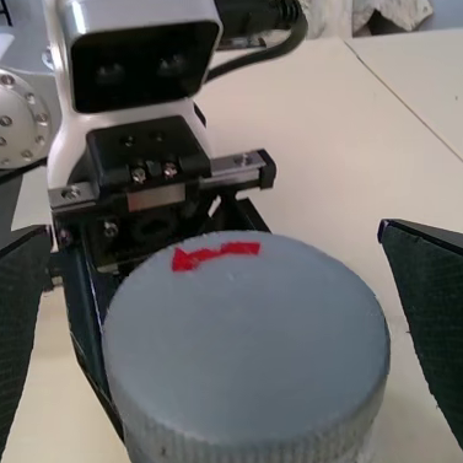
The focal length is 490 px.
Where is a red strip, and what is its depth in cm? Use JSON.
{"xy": [186, 262], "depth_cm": 9.2}
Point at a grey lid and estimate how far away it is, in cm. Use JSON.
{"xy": [249, 362], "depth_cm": 7.3}
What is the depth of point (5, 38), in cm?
22.2
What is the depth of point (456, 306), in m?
0.077
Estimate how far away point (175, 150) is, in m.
0.149
